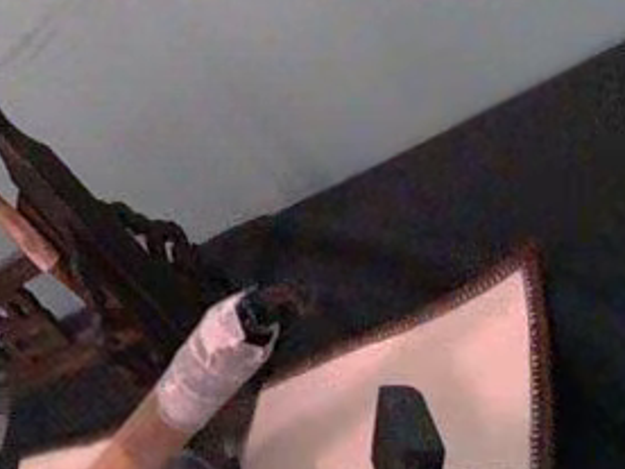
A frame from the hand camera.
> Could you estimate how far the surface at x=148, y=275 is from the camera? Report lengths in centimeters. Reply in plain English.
From where the picture was taken, the surface at x=148, y=275 is about 34.2cm away.
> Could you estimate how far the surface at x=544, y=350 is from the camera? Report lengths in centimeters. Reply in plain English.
From where the picture was taken, the surface at x=544, y=350 is about 26.8cm away.
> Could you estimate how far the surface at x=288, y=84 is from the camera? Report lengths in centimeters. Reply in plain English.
From where the picture was taken, the surface at x=288, y=84 is about 45.2cm away.
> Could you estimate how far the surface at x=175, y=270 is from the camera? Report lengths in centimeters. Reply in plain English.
From where the picture was taken, the surface at x=175, y=270 is about 35.9cm away.
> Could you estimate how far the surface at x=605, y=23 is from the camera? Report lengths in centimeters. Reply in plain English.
From where the picture was taken, the surface at x=605, y=23 is about 39.8cm away.
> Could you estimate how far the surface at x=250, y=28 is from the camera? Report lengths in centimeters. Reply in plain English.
From where the picture was taken, the surface at x=250, y=28 is about 43.5cm away.
